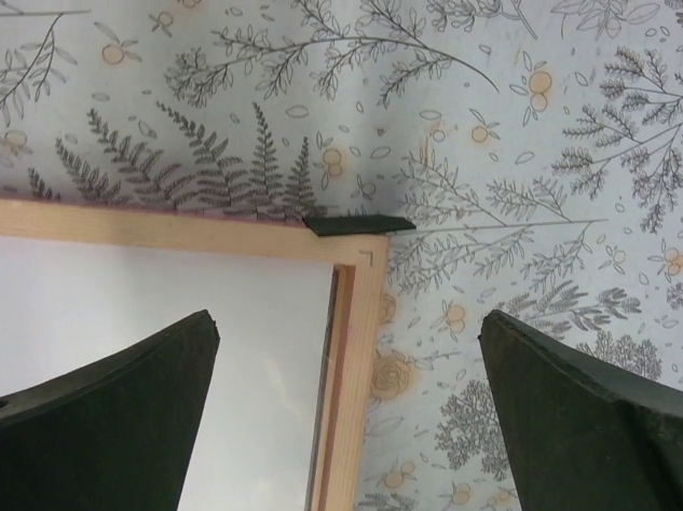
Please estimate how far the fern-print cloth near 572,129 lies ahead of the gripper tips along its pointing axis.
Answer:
13.6 centimetres
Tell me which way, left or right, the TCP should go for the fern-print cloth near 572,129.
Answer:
Right
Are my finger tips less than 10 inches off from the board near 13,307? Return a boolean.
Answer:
True
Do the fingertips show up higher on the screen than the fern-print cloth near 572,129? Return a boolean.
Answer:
False
